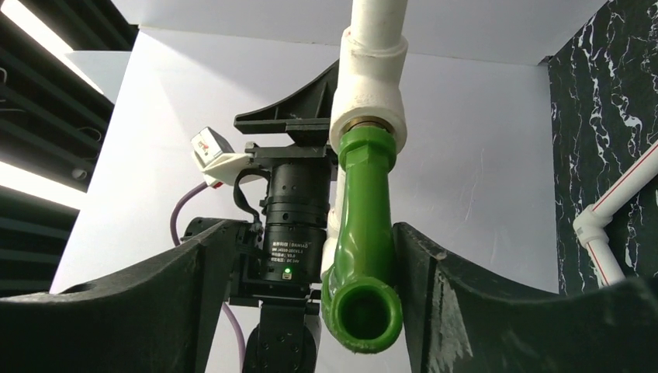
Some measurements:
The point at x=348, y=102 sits 0.156 m from the camera.
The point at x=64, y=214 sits 2.060 m from the camera.
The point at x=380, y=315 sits 0.104 m from the camera.
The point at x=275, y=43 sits 0.790 m from the camera.
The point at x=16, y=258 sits 1.840 m from the camera.
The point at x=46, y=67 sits 1.820 m from the camera.
